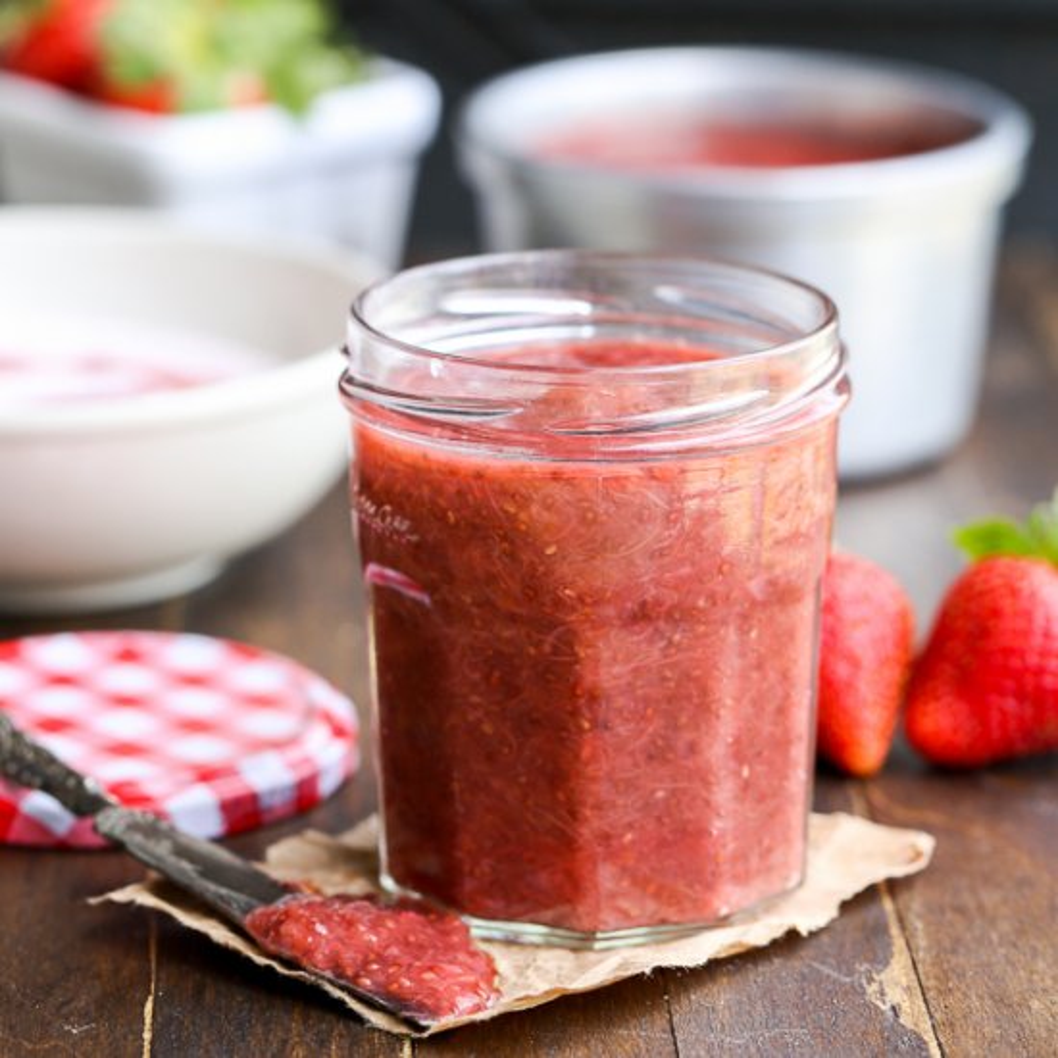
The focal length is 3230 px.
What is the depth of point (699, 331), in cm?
55.4
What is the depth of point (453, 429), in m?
0.507
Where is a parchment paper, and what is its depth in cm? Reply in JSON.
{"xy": [570, 968], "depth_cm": 52.0}
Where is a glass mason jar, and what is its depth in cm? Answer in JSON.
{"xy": [591, 585], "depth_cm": 50.6}
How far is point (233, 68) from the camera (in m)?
0.837
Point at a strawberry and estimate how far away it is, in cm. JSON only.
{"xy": [862, 662], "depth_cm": 58.6}
